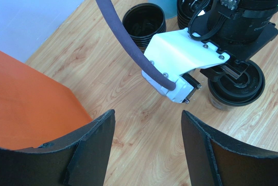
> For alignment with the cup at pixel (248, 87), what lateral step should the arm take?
16 cm right, roughly.
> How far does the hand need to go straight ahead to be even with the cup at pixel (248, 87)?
10 cm.
